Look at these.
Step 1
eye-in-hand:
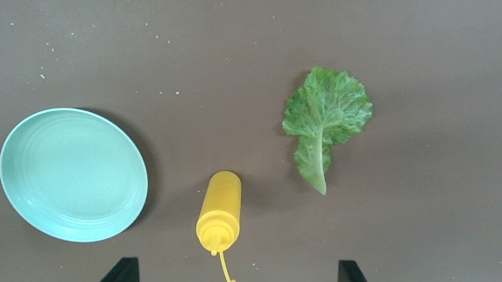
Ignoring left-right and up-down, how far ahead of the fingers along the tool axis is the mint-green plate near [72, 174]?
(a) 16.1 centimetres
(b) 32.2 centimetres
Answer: b
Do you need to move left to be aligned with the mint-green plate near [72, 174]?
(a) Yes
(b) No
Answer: a
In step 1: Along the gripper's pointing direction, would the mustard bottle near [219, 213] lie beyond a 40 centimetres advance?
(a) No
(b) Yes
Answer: a
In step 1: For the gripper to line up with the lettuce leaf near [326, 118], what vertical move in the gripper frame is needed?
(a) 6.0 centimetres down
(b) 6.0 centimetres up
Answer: b
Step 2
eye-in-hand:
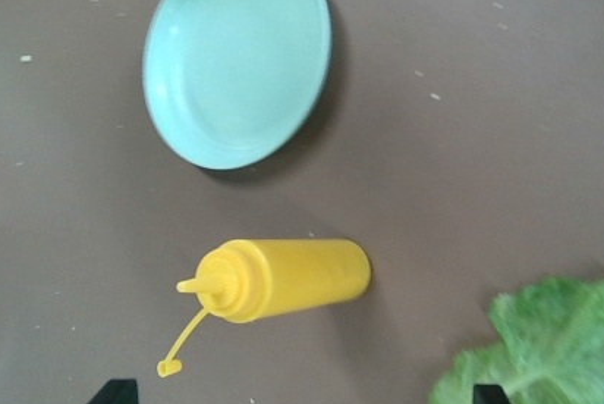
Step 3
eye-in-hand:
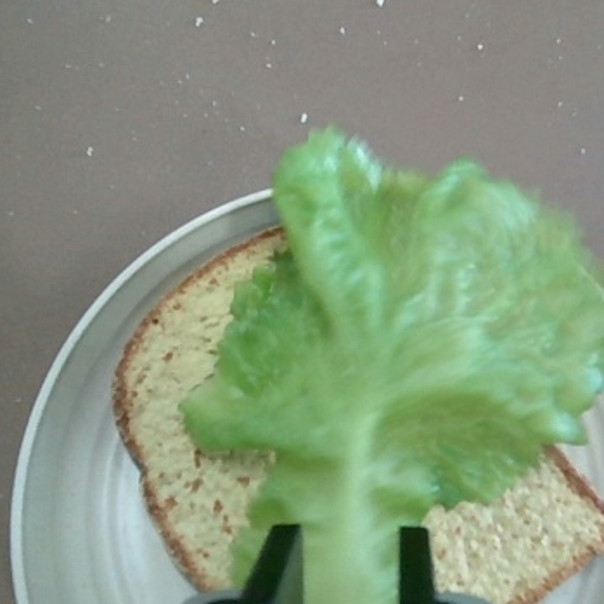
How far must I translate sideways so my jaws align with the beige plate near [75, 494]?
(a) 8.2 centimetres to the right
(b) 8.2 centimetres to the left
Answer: b
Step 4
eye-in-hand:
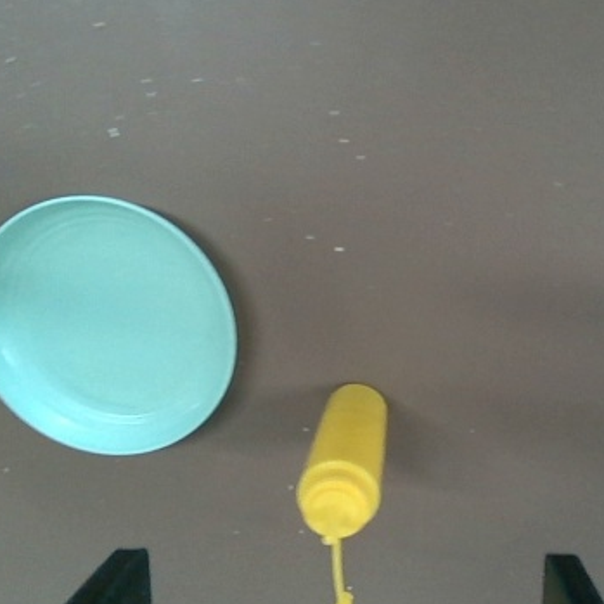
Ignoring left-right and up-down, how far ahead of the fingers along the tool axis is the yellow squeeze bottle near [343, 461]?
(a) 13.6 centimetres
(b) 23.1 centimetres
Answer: b
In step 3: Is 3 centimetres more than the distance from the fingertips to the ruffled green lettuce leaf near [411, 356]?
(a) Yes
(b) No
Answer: b
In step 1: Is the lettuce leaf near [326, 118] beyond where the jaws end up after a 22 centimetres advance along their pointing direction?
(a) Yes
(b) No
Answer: a
